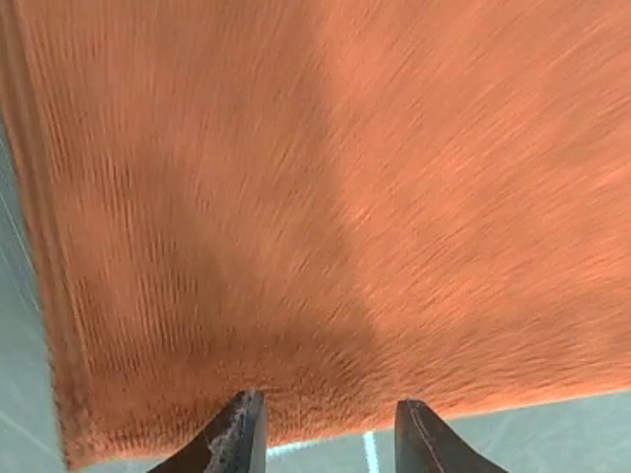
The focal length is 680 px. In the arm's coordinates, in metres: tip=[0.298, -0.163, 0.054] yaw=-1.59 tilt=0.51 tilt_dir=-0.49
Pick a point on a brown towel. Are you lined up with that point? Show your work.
Brown towel: at (349, 161)
Spot straight below the gripper: (311, 371)
Error right in the image ~ 0.010 m
Error up in the image ~ 0.050 m
Image right, in the arm's axes = (cos(yaw), sin(yaw)) = (cos(-1.59), sin(-1.59)) = (-0.019, -1.000)
Image up, in the arm's axes = (-sin(yaw), cos(yaw)) = (1.000, -0.019)
Move = error right * image right + error up * image up = 0.010 * (-0.019, -1.000) + 0.050 * (1.000, -0.019) = (0.050, -0.011) m
Goal = tip + move = (0.298, -0.163) + (0.050, -0.011) = (0.348, -0.174) m
Distance to move = sqrt(0.050**2 + (-0.011)**2) = 0.051 m
Lined up (within 0.02 m)? 0.051 >= 0.02, so no
